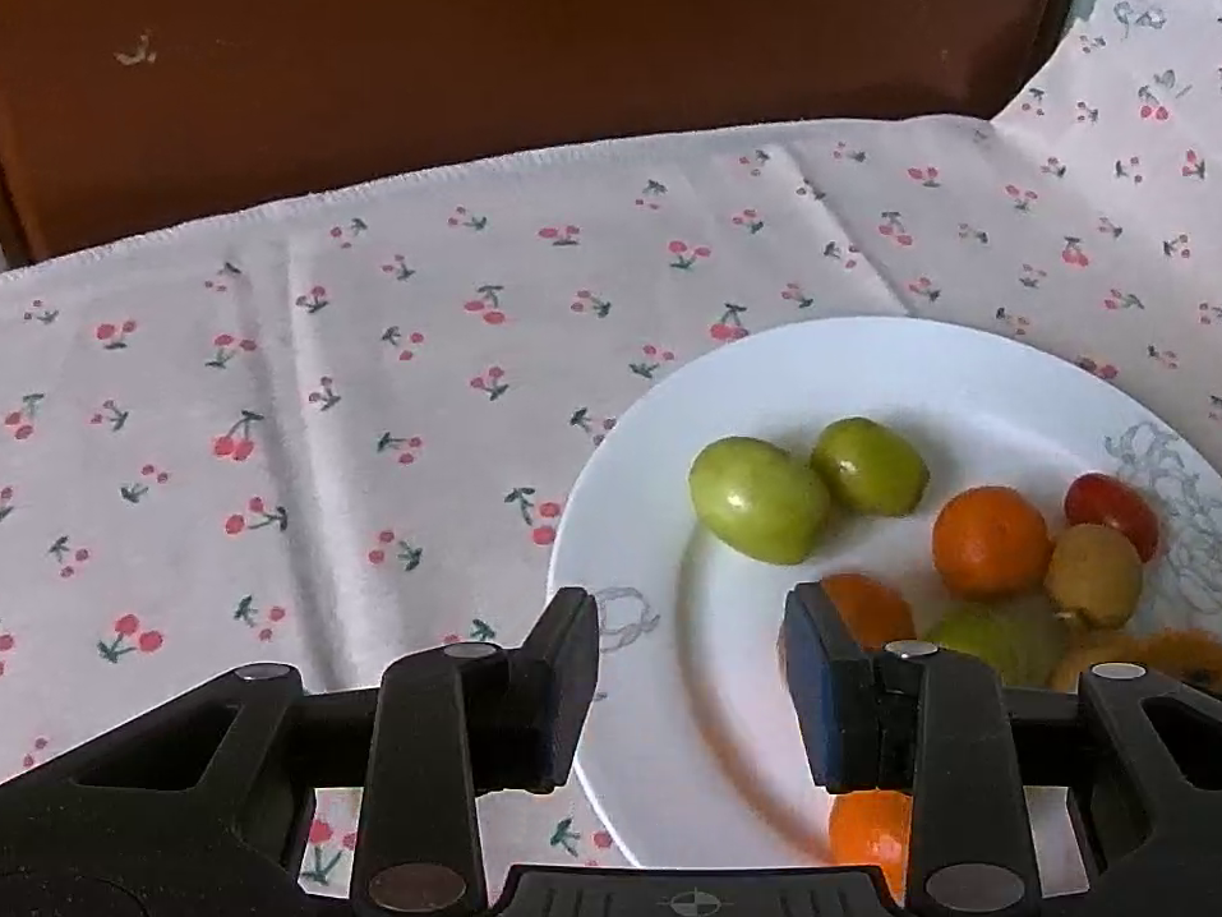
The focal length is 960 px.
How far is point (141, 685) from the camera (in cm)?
19.1
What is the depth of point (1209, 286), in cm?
34.0
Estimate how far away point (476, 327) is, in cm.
28.3
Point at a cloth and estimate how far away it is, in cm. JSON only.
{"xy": [310, 433], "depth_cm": 24.8}
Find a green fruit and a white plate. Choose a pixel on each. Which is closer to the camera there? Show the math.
Green fruit: at (764, 502), depth ~ 22.3 cm
White plate: at (693, 768), depth ~ 19.0 cm
Comparison: 19.0 < 22.3
Closer: white plate
